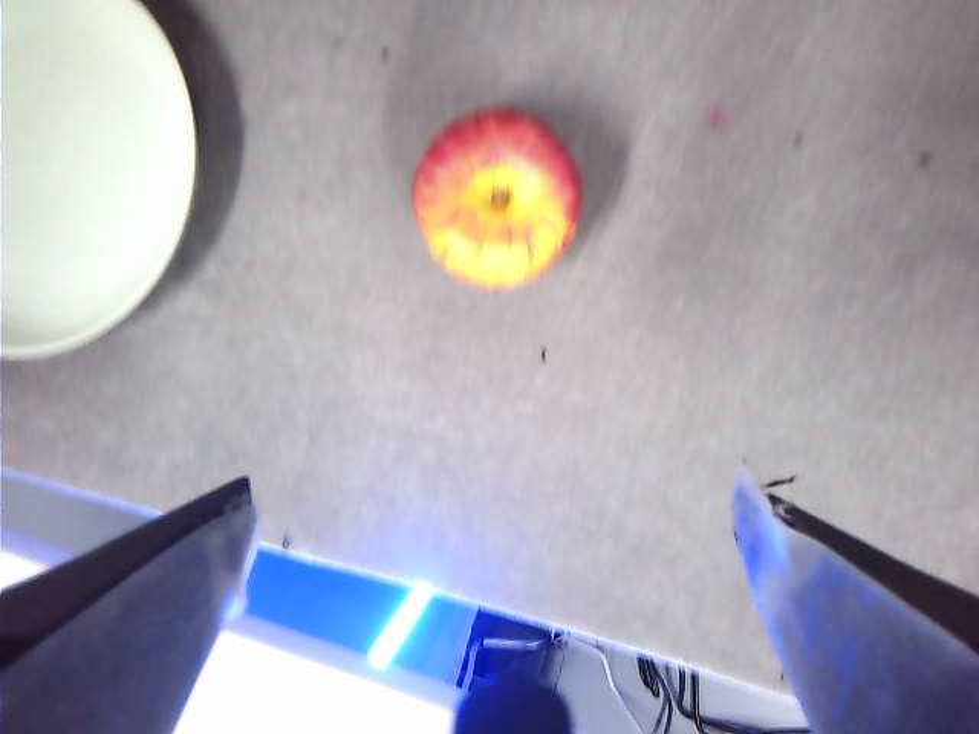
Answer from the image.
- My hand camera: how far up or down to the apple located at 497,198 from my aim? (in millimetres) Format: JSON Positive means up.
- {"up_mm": 36}
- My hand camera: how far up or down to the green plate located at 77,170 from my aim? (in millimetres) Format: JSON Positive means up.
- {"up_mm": 37}
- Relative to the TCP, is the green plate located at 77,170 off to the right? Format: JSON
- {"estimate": false}
